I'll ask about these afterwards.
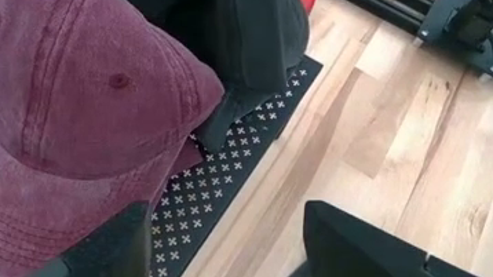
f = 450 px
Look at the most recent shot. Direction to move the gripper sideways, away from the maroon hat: right.
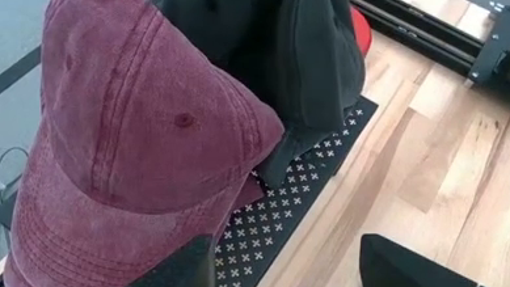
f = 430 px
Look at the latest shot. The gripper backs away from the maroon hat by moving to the right.
